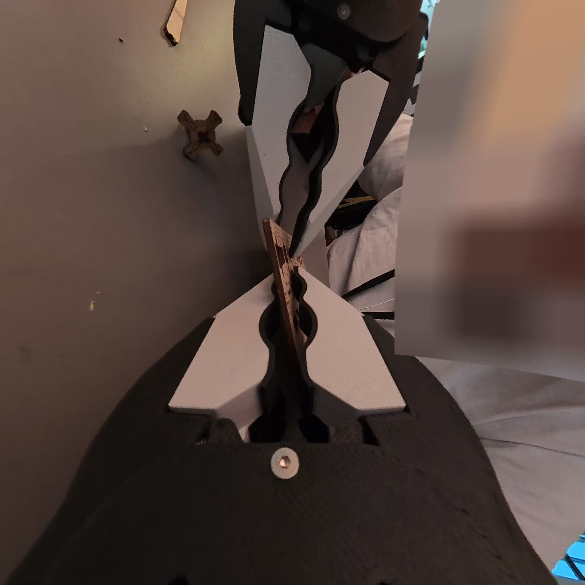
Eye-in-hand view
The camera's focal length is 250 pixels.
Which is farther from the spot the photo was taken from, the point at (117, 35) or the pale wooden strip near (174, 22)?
The pale wooden strip near (174, 22).
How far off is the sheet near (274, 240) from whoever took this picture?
11.0 centimeters.
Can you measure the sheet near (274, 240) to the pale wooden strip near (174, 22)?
17.1 centimeters.
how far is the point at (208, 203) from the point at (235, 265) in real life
4.2 centimeters.
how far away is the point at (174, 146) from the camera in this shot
14.1 centimeters.
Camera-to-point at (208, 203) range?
15.7 centimeters.
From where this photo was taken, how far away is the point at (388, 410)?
6.4 centimeters.
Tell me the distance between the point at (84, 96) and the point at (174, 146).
4.3 centimeters.
